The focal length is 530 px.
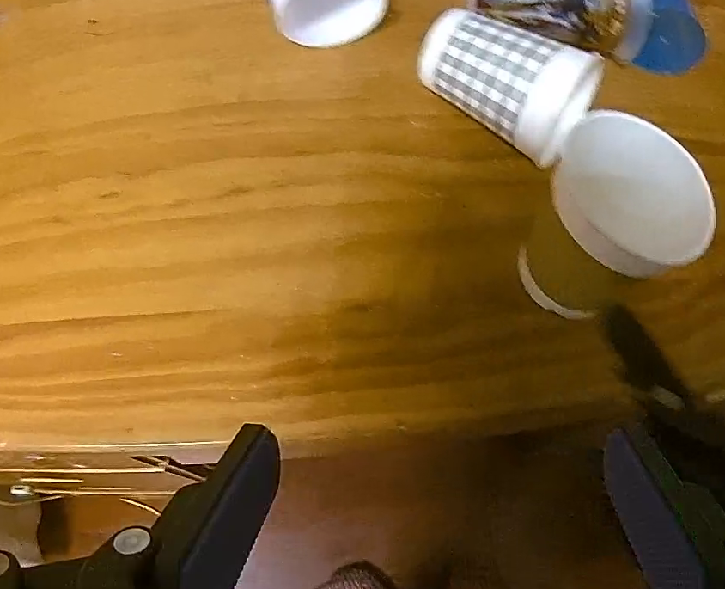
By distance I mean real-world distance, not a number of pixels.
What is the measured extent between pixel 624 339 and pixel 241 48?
0.276 metres

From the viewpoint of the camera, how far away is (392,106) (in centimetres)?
29.1

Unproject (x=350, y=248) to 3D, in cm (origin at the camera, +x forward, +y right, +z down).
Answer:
(25.1, -0.6, -2.2)

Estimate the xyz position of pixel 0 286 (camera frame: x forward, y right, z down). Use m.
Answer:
(0.230, -0.192, -0.004)

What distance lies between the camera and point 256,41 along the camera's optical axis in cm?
30.7

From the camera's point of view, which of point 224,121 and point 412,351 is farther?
point 224,121

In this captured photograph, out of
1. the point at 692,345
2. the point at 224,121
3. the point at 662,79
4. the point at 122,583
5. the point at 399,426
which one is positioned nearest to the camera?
the point at 122,583

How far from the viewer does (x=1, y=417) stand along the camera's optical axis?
0.205m

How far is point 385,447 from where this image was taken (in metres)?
0.227

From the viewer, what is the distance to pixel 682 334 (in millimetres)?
244

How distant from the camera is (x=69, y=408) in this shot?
210mm

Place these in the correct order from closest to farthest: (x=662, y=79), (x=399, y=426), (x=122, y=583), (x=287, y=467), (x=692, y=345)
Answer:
(x=122, y=583)
(x=399, y=426)
(x=692, y=345)
(x=662, y=79)
(x=287, y=467)

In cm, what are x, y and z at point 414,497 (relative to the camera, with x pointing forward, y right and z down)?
(90.5, 8.7, 36.7)

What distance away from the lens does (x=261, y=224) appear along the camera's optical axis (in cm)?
25.3

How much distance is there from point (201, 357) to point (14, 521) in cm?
75.9

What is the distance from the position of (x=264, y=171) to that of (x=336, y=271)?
0.225ft

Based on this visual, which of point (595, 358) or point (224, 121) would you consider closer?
point (595, 358)

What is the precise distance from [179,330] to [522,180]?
7.60 inches

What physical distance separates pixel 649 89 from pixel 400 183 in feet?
0.707

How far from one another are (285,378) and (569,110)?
0.184m

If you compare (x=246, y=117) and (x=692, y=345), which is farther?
(x=246, y=117)

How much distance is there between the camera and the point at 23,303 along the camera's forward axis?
227 millimetres

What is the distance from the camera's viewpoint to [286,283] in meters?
0.241
